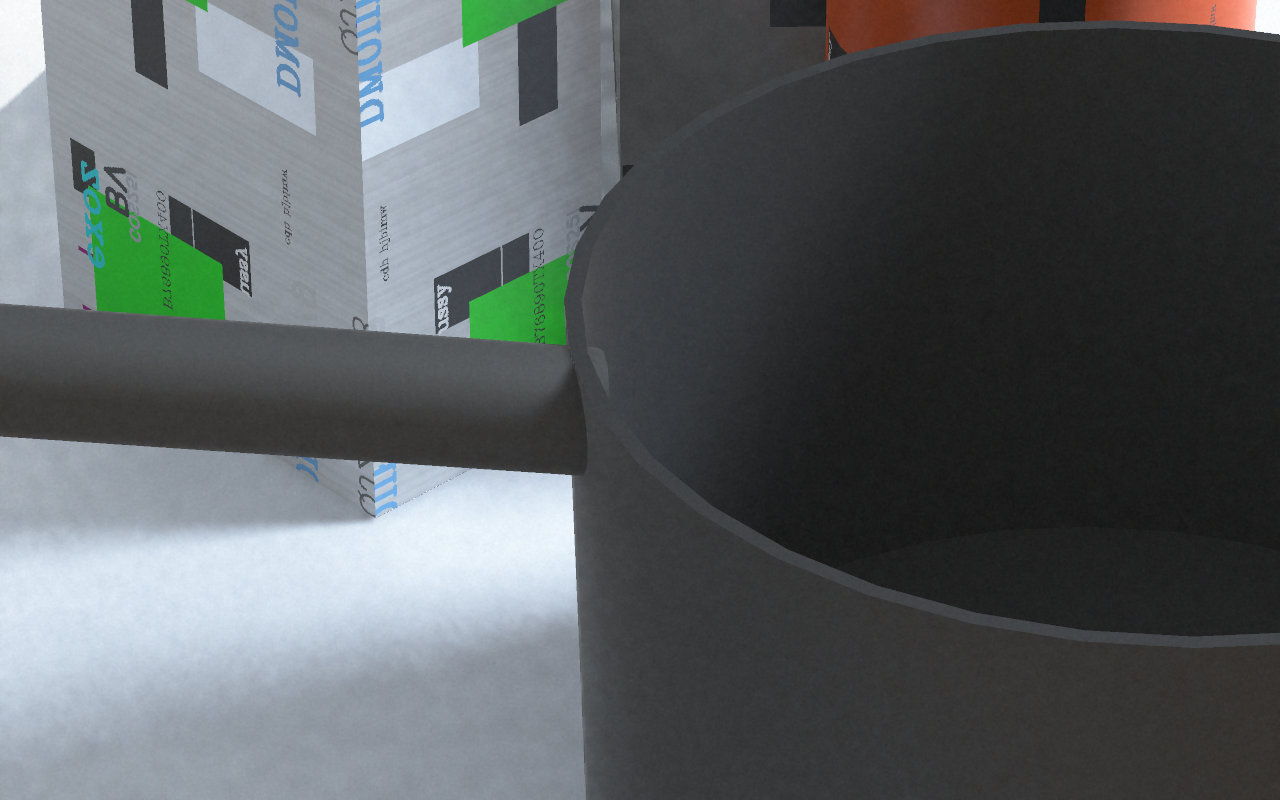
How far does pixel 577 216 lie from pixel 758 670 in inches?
8.63

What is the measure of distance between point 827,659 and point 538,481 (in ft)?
0.743

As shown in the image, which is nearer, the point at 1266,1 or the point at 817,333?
the point at 817,333

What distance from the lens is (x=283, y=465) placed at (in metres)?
1.016

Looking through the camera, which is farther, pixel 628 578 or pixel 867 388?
pixel 867 388

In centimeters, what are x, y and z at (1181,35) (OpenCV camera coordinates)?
(10.1, -6.8, 93.1)

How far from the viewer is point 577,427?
834 mm

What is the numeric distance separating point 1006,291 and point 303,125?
13.9cm

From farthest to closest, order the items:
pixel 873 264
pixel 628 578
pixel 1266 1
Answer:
pixel 1266 1, pixel 873 264, pixel 628 578

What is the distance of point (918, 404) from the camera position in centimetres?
96.8

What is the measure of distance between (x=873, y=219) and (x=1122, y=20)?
7.6 centimetres

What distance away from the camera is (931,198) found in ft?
3.100

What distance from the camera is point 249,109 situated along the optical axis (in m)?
0.976

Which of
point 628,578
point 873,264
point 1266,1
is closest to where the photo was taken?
point 628,578

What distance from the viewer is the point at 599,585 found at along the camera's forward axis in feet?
2.773

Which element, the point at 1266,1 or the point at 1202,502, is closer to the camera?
the point at 1202,502

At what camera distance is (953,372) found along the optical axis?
96.7 centimetres

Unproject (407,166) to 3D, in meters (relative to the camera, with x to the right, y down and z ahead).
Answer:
(-0.045, -0.045, 0.964)

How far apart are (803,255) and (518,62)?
7.7cm

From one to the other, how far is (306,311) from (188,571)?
5.6 centimetres

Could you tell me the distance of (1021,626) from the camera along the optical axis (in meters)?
0.772

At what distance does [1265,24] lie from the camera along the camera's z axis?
1171 millimetres

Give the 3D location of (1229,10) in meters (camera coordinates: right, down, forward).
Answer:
(0.118, -0.078, 0.999)
